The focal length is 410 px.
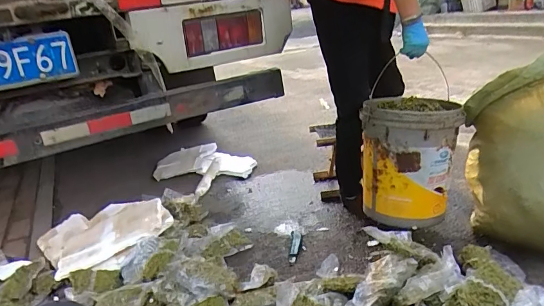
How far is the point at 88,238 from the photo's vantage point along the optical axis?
141.2 cm

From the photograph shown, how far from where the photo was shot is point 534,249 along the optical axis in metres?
1.21

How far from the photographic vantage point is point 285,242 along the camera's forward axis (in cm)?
140.4

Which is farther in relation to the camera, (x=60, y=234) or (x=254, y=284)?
(x=60, y=234)

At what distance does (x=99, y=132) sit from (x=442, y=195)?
1155mm

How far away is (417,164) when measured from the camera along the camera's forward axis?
48.55 inches

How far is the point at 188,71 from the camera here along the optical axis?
4.957 feet

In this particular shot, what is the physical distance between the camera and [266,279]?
1120 mm

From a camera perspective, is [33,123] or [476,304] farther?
[33,123]

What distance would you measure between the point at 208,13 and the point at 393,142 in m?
0.83

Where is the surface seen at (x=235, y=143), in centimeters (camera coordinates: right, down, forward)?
(-22.8, -6.2, 253.5)

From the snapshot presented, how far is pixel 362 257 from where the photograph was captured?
4.209ft

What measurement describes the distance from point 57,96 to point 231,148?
125.7cm

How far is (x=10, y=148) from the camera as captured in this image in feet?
4.29

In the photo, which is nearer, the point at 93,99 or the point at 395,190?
the point at 395,190

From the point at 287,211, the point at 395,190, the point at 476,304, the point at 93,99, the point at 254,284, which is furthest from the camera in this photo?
the point at 287,211

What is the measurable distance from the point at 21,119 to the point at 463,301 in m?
1.39

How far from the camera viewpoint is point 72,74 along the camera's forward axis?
1364 millimetres

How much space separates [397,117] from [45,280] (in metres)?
1.20

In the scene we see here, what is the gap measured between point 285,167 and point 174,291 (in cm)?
119.4

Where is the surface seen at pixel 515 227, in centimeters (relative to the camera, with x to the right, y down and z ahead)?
(71.6, 22.0, 120.7)

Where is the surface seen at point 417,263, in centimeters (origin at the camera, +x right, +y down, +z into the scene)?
(37.0, 28.3, 104.9)

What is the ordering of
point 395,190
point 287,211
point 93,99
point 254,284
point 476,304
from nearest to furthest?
point 476,304, point 254,284, point 395,190, point 93,99, point 287,211
